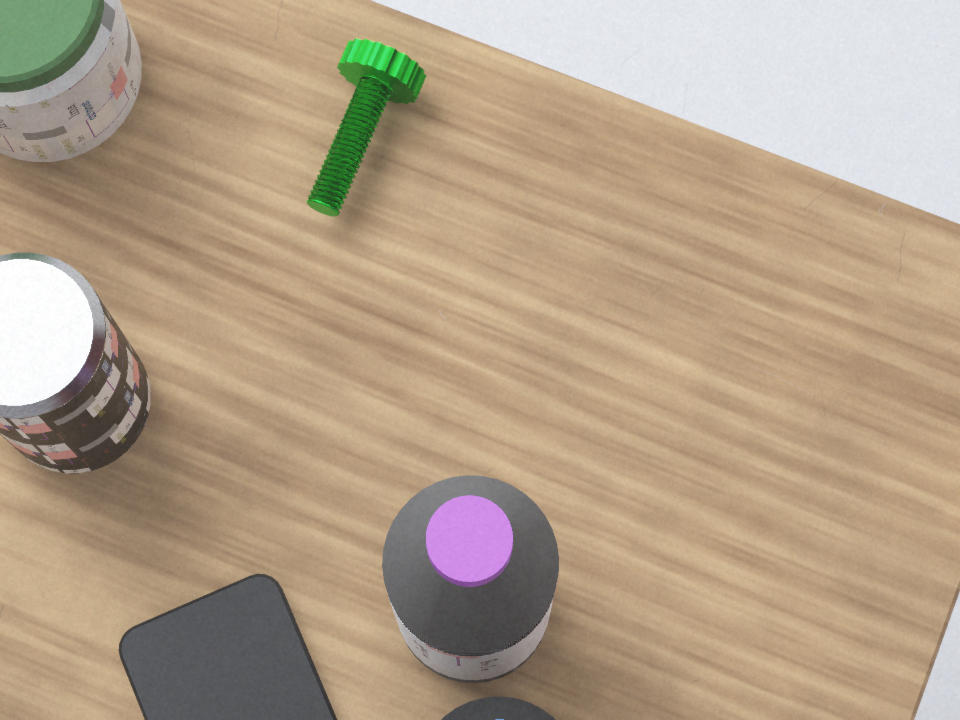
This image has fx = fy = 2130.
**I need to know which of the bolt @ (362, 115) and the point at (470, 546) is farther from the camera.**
the bolt @ (362, 115)

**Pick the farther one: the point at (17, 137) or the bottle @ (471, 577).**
the point at (17, 137)

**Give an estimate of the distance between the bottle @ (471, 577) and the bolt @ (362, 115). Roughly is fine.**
about 282 mm

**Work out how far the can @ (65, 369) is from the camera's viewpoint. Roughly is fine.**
about 813 mm

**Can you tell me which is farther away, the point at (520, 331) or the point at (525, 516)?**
the point at (520, 331)

